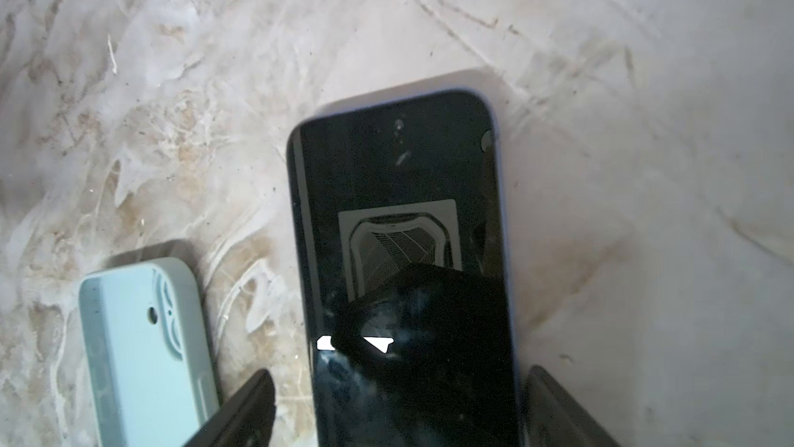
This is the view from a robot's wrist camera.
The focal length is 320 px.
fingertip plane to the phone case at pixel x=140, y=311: 5.4 cm
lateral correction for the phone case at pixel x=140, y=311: left
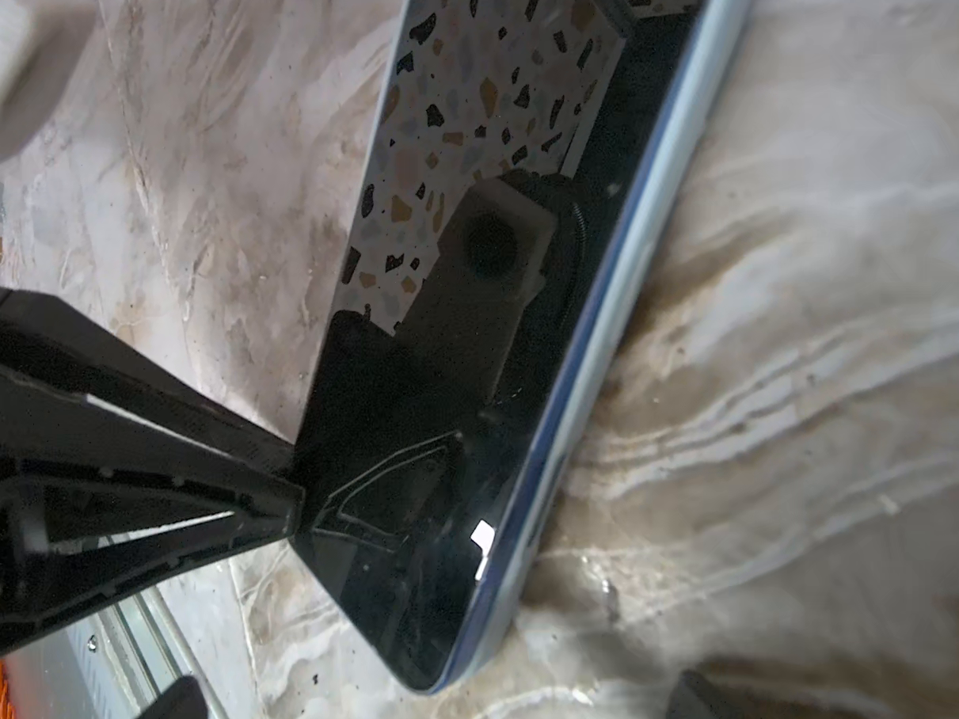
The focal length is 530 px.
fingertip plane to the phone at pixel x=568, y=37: 5.0 cm
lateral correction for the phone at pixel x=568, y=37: right
